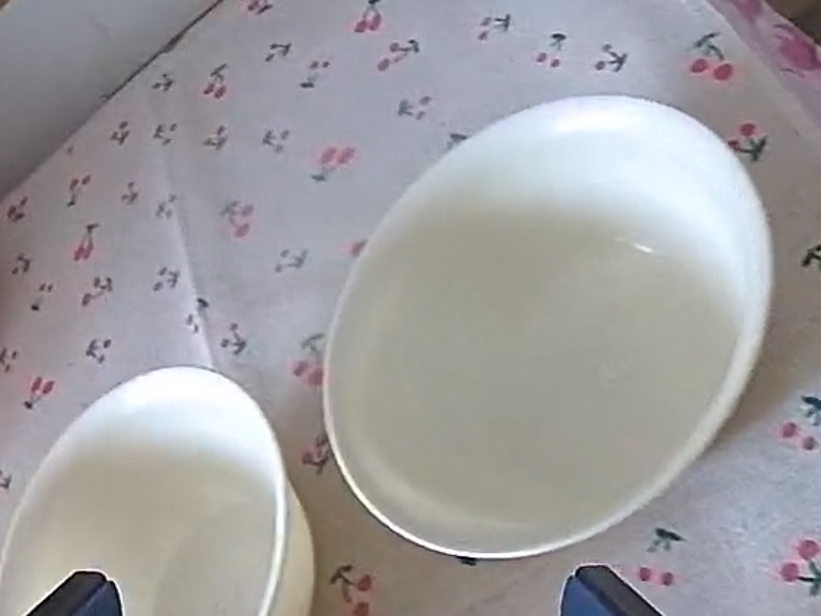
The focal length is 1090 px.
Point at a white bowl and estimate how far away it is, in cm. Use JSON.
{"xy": [549, 324], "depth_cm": 26.9}
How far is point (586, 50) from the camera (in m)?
0.311
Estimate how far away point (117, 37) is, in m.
0.476
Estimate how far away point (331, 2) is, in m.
0.408
